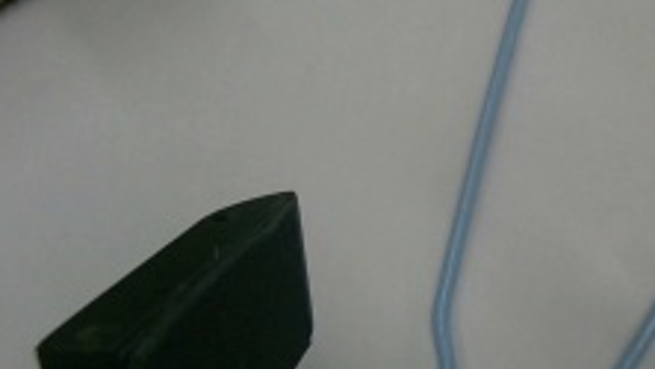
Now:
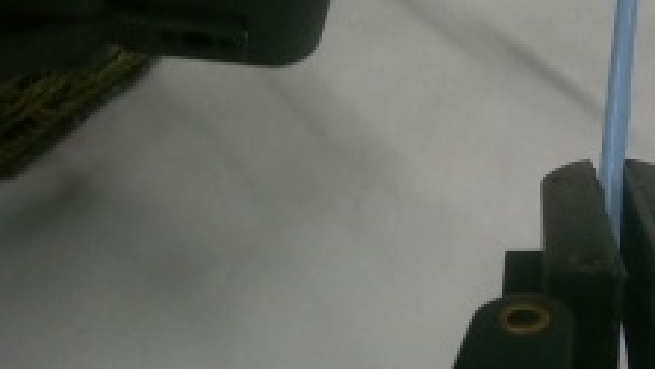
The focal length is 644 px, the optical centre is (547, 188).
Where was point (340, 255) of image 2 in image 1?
[291, 107]
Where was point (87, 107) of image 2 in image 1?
out of view
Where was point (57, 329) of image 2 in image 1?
[19, 162]
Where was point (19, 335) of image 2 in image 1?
out of view
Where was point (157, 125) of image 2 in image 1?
out of view
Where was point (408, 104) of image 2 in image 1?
out of view
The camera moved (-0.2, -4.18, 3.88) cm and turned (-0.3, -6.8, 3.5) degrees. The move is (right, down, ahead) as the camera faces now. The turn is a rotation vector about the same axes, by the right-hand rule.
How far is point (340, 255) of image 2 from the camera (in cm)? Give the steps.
Match in image 1: (291, 107)
Lens distortion: small
With the camera's turn undone = (291, 107) rotated by (0.3, 6.8, -3.5) degrees = (371, 120)
Disparity in y = 120 − 255 = -135 px
Pixels from centre = 120 − 188 = -68 px
Depth = (focal length × move down − pixels from centre × move ahead) ÷ disparity = (644 × (-4.18) − (-68) × 3.88) ÷ (-135) = (-2691.92 − (-263.84)) ÷ (-135) = -2428.08 ÷ (-135) = 18.0 cm
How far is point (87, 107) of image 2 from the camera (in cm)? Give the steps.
Match in image 1: out of view, so can't triangulate
Depth ≈ 21.9 cm
